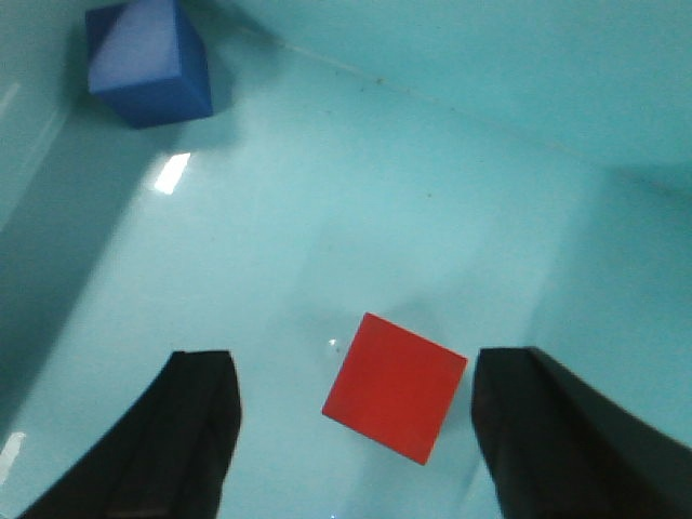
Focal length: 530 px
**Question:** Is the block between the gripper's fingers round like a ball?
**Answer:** No, the block between the fingers has straight edges and a square-looking top.

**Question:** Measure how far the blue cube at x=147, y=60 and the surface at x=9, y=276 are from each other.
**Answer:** It comes to 10.8 cm.

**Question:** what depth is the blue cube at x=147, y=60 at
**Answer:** Estimated at 20.5 cm.

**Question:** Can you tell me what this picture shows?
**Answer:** Two dark gripper fingers are on either side of a red block on a pale blue-green surface, with a blue block near the top left corner.

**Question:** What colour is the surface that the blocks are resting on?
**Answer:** Pale blue-green

